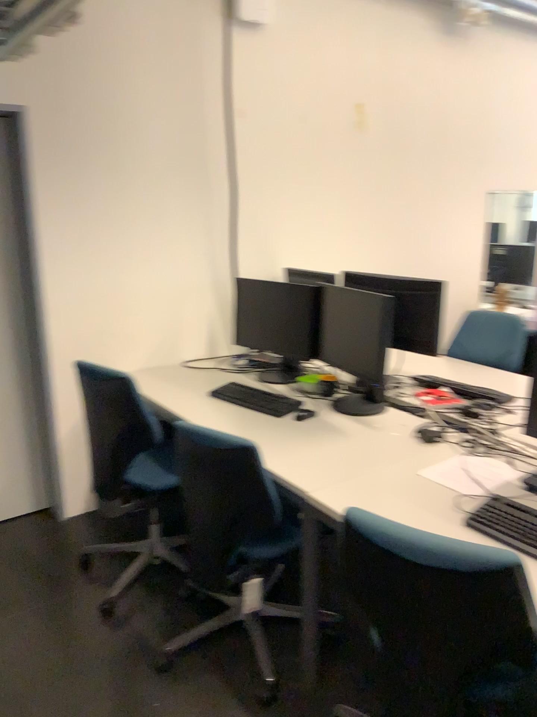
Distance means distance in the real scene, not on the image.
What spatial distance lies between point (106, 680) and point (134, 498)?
2.31ft

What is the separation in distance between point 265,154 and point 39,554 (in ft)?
7.86

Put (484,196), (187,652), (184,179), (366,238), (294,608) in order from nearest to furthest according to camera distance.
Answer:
1. (187,652)
2. (294,608)
3. (184,179)
4. (366,238)
5. (484,196)

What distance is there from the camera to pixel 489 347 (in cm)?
340

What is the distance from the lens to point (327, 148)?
3.61 meters

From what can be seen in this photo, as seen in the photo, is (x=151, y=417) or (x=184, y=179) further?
(x=184, y=179)

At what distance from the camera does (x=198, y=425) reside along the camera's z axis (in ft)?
7.77

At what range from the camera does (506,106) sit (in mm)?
4469

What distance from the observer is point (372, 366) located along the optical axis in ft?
8.00

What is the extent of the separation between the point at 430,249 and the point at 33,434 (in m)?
2.93

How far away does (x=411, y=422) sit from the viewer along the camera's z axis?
2420mm

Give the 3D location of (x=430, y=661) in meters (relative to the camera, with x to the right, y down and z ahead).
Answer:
(0.34, 0.64, 1.23)

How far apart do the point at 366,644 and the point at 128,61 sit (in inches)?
108

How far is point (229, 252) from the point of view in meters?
3.38

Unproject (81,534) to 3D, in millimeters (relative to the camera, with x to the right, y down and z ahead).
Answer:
(-922, 912, 2953)

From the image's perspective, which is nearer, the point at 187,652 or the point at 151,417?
the point at 187,652

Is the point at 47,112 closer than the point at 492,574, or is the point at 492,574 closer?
the point at 492,574

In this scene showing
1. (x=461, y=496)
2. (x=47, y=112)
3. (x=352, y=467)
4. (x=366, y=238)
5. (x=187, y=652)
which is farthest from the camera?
(x=366, y=238)

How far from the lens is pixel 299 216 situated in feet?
11.8

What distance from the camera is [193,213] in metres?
3.19

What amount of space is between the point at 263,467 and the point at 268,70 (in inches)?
91.3

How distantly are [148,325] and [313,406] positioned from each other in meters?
1.09

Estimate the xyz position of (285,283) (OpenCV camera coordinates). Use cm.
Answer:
(9, -35, 306)
